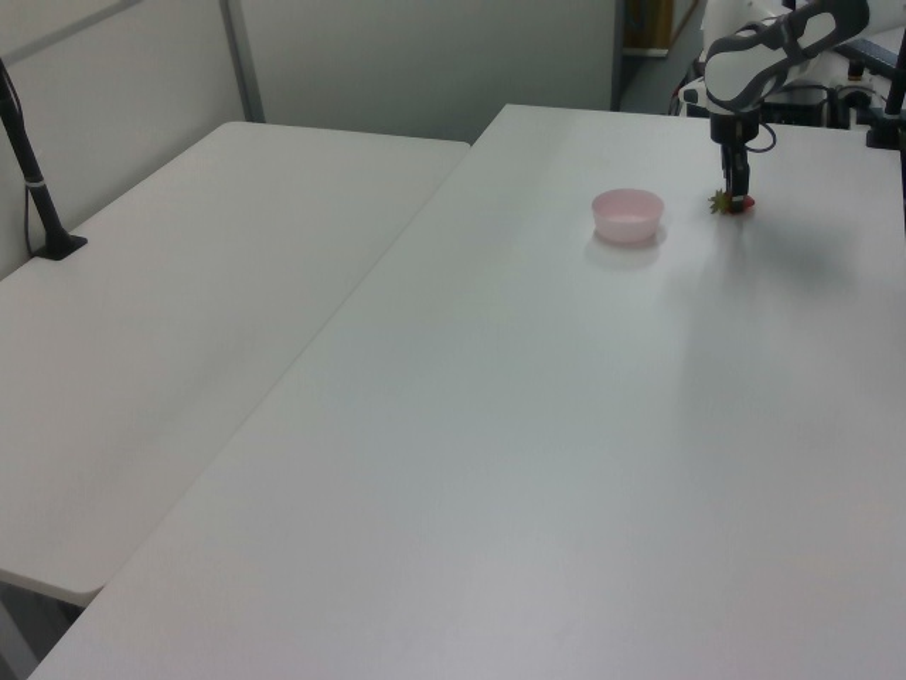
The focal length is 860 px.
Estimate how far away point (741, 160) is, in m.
1.373
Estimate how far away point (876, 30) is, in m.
1.053
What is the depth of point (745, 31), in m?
1.199
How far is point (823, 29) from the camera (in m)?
1.066
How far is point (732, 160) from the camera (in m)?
1.382
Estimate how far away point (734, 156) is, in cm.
137.8
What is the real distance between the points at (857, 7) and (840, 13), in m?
0.020
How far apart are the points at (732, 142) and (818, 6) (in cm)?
32.3
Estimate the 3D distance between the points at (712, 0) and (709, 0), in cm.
0.8
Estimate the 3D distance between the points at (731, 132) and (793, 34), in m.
0.270
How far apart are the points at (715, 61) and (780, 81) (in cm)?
9.9
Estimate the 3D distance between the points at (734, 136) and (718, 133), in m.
0.025
